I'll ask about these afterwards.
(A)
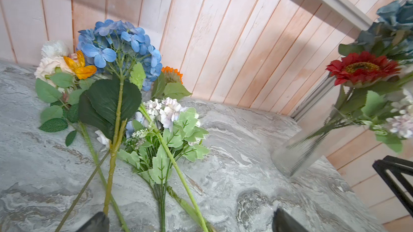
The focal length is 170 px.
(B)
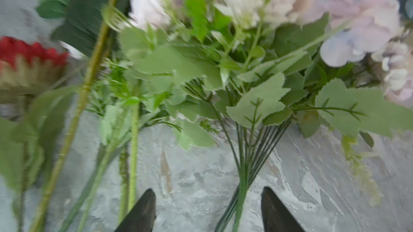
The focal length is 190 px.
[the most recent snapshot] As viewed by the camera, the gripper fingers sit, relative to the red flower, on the right.
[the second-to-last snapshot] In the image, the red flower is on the right.
